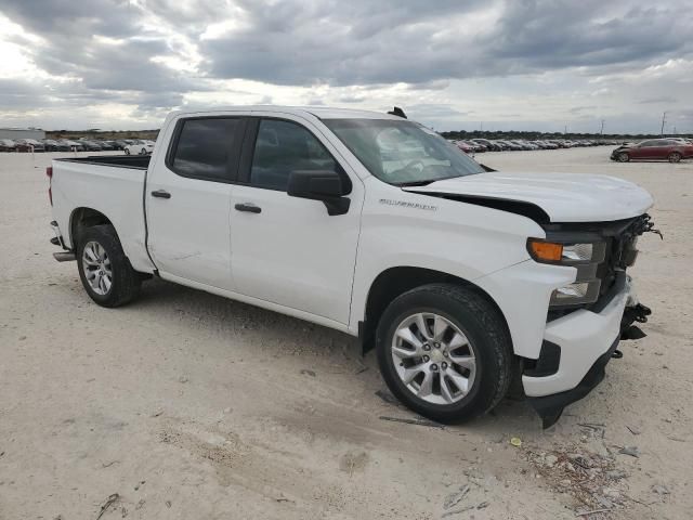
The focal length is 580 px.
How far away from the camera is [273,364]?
4.39 m

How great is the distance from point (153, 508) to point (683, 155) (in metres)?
37.8

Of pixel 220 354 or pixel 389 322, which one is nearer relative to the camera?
pixel 389 322

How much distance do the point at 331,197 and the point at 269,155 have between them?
2.78 feet

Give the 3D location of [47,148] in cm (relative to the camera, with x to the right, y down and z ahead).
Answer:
(-3174, -1176, 6103)

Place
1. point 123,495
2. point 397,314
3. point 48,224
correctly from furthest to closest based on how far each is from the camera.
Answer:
point 48,224, point 397,314, point 123,495

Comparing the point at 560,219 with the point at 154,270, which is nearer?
the point at 560,219

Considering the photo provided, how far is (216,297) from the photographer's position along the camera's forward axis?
5957mm

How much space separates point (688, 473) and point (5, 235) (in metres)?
9.68

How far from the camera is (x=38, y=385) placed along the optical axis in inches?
156

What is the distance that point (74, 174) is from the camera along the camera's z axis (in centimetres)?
572

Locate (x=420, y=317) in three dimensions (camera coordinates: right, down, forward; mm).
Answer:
(441, 344, 3420)

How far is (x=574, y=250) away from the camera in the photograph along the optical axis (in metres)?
3.04

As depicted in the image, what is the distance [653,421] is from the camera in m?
3.55

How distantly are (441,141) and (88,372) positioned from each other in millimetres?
3282

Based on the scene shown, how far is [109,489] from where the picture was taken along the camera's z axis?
2.87 metres

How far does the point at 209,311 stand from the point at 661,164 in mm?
33577

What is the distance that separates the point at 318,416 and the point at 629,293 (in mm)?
2155

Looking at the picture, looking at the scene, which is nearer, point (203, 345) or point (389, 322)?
point (389, 322)

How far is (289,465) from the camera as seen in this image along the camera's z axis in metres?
3.10

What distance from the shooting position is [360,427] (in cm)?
350

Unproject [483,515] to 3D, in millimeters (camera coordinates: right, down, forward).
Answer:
(649, 1208, 2727)

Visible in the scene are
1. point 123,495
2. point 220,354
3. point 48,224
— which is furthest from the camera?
point 48,224
